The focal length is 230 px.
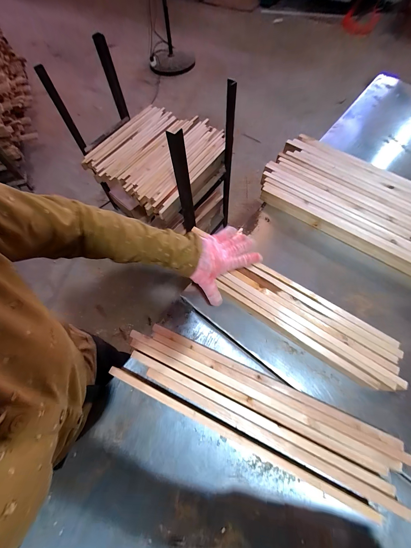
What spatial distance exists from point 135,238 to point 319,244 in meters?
0.472

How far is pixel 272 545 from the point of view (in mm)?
380

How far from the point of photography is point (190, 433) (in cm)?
44.7

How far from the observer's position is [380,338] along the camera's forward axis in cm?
46.8

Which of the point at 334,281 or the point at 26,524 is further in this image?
the point at 334,281

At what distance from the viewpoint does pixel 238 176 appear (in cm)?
170.0

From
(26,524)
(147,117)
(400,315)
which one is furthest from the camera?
(147,117)

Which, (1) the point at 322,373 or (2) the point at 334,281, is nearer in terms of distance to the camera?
(1) the point at 322,373

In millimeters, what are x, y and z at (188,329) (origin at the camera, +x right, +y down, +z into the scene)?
(-39, 125, 525)

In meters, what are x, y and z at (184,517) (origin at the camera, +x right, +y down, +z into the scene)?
(-0.036, 0.419, 0.400)

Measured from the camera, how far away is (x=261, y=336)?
20.62 inches

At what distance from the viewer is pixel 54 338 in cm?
23.1

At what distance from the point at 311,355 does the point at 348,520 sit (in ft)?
0.850

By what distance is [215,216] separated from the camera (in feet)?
4.528

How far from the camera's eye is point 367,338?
46.7 cm

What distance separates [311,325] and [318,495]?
0.288 metres

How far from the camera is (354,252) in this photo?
23.56 inches

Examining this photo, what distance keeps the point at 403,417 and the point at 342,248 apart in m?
0.377

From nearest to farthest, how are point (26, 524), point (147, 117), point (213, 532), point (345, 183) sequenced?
point (26, 524) → point (213, 532) → point (345, 183) → point (147, 117)

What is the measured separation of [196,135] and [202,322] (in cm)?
97.5

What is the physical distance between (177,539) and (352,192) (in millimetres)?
834

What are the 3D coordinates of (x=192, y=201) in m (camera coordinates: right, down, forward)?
(-0.056, -0.319, 1.027)

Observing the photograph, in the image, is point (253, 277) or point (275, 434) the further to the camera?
point (253, 277)
